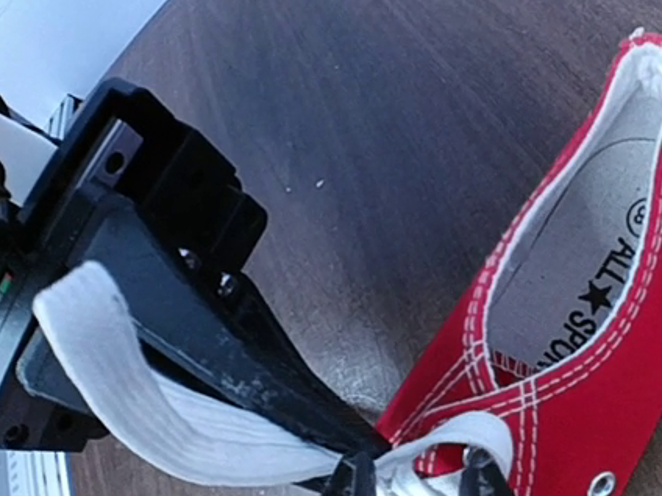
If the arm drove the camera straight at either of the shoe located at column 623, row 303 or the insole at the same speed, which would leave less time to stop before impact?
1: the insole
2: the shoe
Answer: 2: the shoe
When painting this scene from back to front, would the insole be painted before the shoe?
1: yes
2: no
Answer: 1: yes
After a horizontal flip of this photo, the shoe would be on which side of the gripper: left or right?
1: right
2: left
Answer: 2: left
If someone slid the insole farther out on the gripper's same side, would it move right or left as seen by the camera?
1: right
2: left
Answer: 1: right
